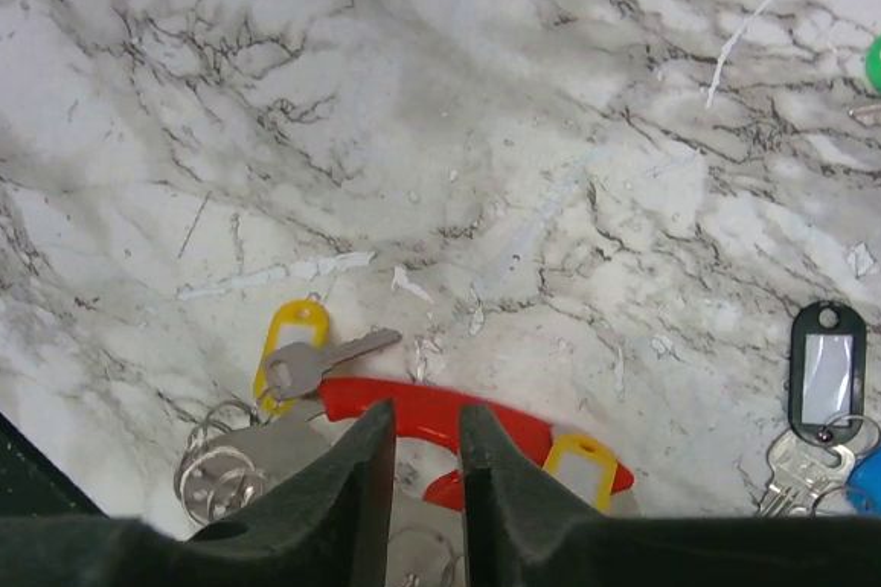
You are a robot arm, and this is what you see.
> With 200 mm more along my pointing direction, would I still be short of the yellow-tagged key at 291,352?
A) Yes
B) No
B)
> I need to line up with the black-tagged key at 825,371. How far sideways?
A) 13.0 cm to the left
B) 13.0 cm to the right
B)
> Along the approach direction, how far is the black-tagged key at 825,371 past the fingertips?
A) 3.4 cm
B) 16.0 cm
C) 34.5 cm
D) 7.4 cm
A)
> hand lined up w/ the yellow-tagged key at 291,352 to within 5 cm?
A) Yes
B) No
B)
